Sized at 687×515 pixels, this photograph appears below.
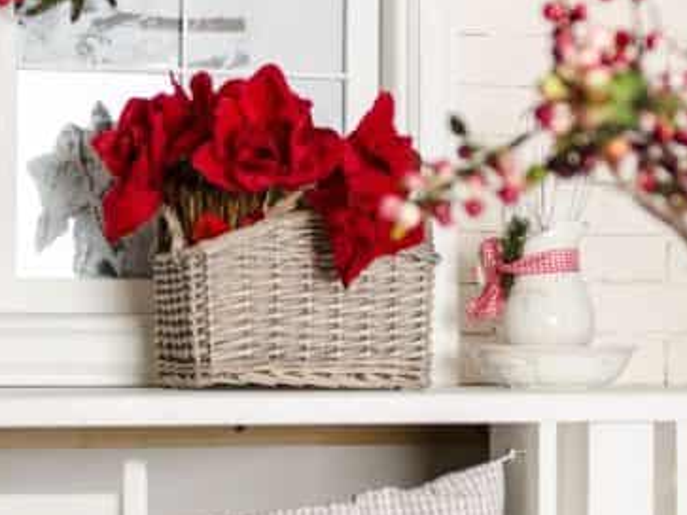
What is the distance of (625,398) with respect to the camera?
2.60 m

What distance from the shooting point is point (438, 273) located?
2.94 metres

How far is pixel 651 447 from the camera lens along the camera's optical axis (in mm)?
2629

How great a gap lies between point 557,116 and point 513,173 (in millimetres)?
42

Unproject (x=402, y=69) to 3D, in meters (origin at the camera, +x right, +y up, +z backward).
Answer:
(0.08, 0.26, -2.94)

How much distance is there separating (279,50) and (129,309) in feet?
1.38

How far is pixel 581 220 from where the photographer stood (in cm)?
302

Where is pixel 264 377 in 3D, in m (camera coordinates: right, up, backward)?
(-0.10, -0.15, -2.59)

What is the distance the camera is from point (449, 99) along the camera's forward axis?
2959 mm

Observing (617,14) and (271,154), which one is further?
(617,14)

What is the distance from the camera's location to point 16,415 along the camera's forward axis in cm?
245

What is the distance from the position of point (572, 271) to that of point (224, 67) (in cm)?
57

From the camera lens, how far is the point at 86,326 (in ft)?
9.28

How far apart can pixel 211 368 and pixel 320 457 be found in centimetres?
37

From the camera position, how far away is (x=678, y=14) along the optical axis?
306cm

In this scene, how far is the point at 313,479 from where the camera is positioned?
2.90 meters

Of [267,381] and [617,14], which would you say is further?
[617,14]

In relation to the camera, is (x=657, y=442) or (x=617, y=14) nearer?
(x=657, y=442)

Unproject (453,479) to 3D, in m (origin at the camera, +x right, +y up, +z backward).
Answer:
(0.14, -0.29, -2.74)

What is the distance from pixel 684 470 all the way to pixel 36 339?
0.86 m

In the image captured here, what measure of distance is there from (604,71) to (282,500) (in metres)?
1.74
